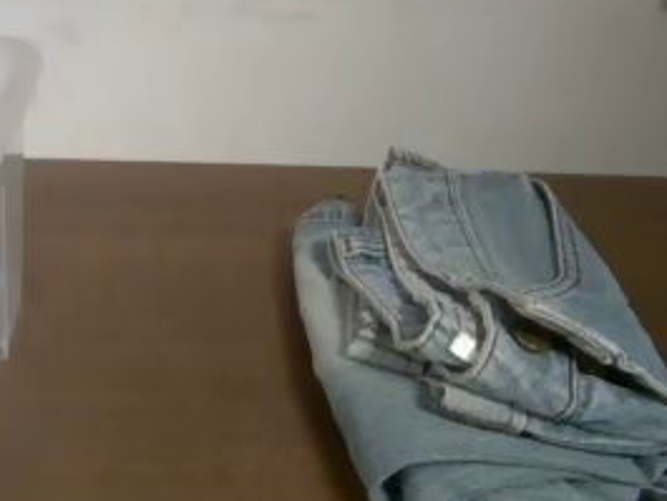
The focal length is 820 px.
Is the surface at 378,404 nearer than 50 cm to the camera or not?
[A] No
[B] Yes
B
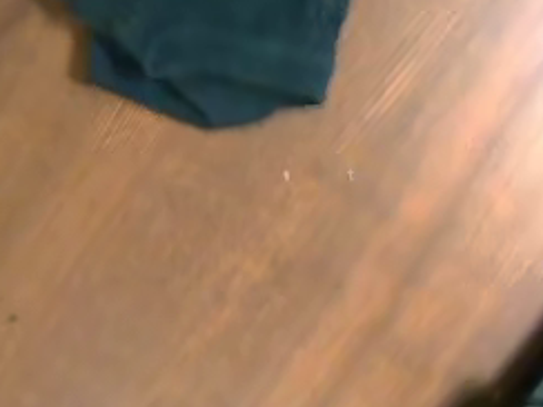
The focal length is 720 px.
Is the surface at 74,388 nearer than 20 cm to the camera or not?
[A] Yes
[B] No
B
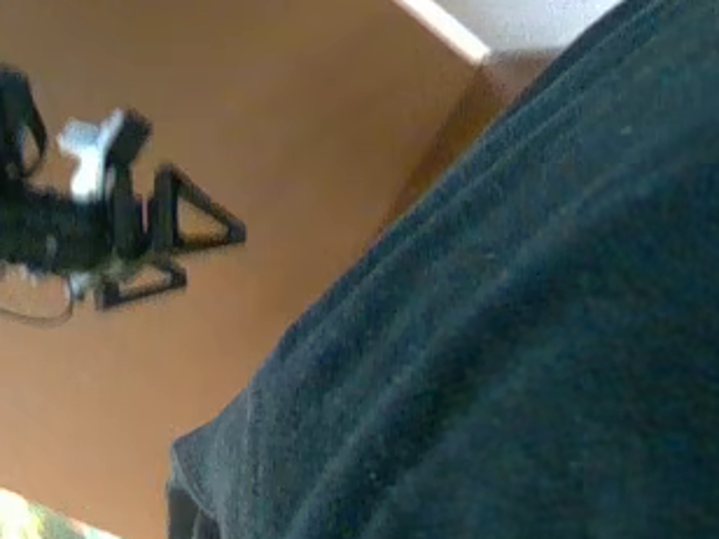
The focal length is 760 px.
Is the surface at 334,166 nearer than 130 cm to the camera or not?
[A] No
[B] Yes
B
